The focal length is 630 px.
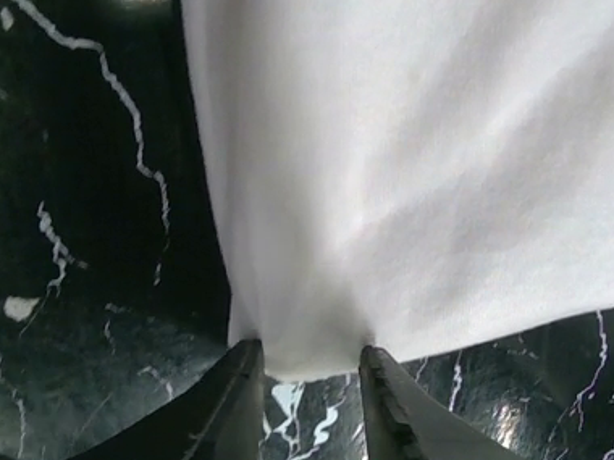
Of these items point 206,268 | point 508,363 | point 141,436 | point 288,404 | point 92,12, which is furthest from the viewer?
point 508,363

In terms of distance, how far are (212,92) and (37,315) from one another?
5.9cm

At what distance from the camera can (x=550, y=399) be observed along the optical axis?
0.209 meters

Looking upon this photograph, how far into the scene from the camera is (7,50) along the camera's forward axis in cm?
11.0

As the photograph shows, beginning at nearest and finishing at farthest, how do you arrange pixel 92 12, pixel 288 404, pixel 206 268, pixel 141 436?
pixel 141 436, pixel 92 12, pixel 206 268, pixel 288 404

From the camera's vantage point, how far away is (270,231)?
133 mm

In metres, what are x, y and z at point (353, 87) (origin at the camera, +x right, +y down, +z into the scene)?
(0.009, -0.027, 0.125)

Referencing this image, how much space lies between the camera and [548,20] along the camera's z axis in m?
0.128

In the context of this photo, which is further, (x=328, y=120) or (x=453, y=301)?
(x=453, y=301)

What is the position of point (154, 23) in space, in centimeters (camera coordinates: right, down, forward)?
(-2.7, -3.7, 11.6)

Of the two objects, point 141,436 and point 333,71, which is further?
point 333,71

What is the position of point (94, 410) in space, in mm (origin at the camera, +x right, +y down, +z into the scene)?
(-50, 43, 145)

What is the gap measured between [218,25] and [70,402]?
0.089 meters

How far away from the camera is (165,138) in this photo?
0.125 metres

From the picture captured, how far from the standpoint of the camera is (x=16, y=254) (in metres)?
0.124

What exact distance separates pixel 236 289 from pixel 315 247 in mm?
20

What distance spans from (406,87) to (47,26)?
0.218ft

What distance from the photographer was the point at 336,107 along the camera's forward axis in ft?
0.410

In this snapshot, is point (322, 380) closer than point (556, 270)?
No

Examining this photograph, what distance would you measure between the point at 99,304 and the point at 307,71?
0.065m

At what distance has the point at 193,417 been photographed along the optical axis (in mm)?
96

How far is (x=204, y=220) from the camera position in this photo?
136 millimetres

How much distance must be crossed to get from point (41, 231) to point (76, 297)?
0.017 meters
